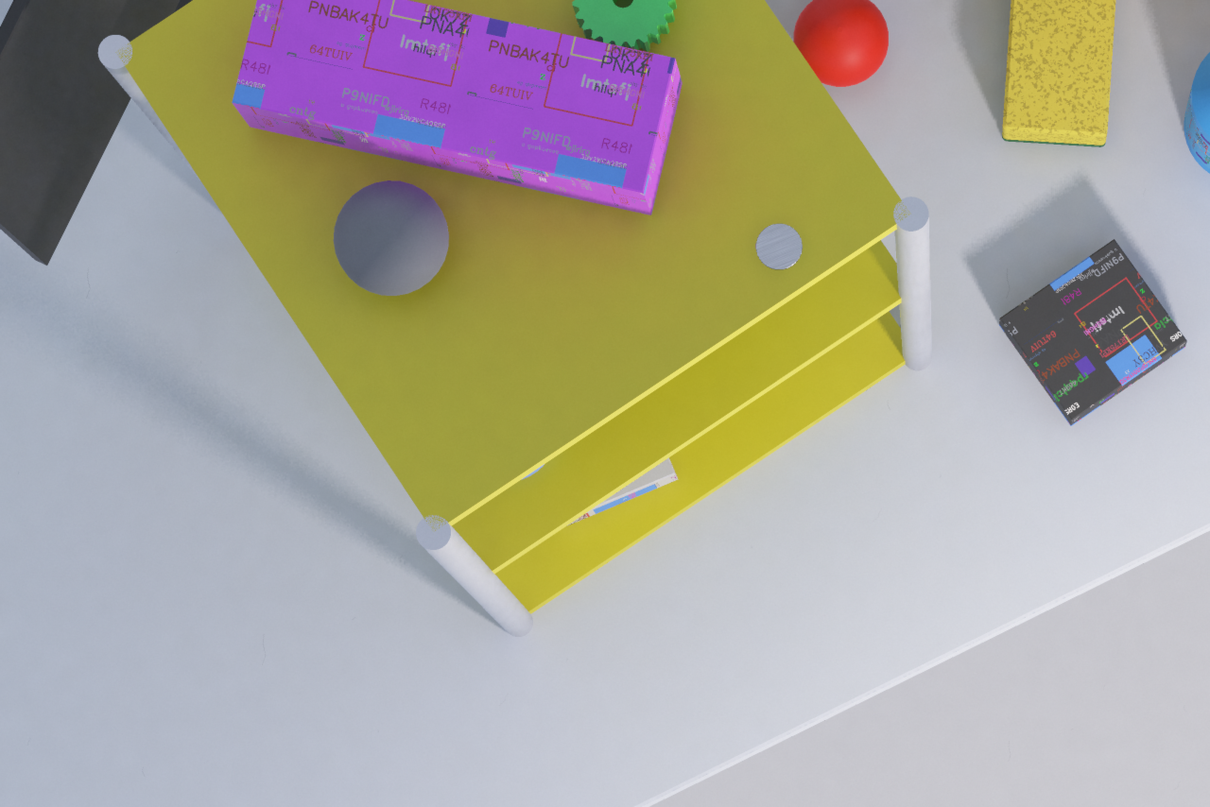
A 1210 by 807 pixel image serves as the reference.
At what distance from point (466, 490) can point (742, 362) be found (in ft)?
0.980

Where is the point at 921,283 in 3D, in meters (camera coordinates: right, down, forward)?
(0.167, -0.063, 2.791)

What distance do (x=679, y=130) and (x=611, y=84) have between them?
0.075 metres

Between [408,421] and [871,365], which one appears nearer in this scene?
[408,421]

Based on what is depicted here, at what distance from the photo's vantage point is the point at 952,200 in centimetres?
313.9

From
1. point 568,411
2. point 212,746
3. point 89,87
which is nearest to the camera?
point 568,411

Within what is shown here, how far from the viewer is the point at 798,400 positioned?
311.3 centimetres

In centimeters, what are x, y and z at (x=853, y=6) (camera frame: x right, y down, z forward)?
(14.6, -23.4, 310.5)

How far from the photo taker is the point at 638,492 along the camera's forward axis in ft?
10.162

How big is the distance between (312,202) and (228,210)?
42 millimetres

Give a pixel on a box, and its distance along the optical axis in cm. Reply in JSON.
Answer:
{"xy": [1092, 333], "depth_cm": 309.3}

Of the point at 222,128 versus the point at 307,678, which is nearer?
the point at 222,128

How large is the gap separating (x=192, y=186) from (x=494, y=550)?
0.419 m

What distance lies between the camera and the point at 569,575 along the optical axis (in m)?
3.109

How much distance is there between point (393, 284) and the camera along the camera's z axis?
2.584 metres

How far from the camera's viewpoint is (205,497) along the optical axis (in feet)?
10.318

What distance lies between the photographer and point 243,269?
10.371 feet

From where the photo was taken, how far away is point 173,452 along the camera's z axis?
315.0 cm
